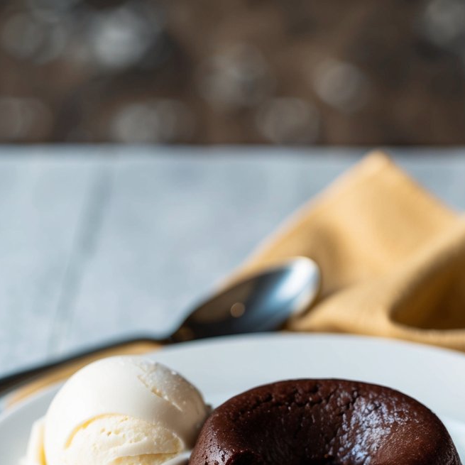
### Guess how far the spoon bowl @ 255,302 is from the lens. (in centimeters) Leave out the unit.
50.2

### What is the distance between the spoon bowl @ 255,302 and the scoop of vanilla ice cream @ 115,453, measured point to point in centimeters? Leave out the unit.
12.4

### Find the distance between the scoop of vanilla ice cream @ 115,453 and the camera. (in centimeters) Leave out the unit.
39.3

